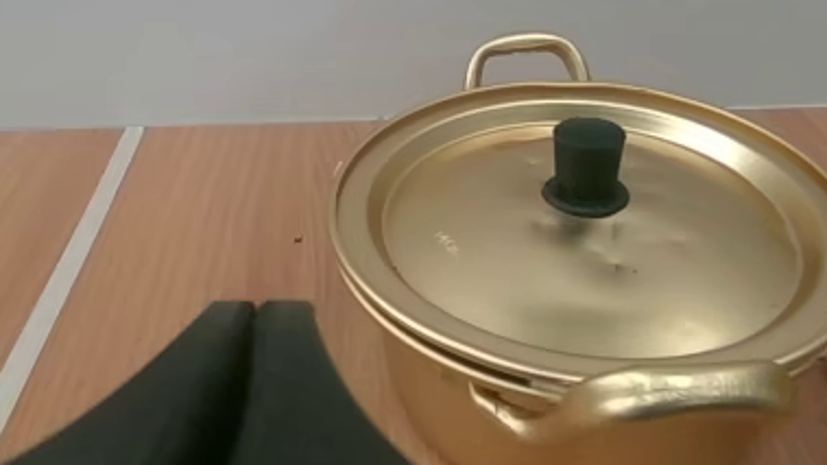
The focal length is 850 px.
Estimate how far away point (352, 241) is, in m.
0.271
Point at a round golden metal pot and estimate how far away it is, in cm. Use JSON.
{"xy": [594, 361], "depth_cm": 21.9}
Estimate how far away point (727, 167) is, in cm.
30.3
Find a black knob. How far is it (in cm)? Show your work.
Position in the image: (585, 191)
Endpoints: (586, 118), (586, 217)
Apparent size = 217 - 118 = 99 px
Actual size: about 3.1 cm
Distance from the camera = focal length * actual size / apparent size = 850 * 3.1 / 99 = 26.6 cm
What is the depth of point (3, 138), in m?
0.498
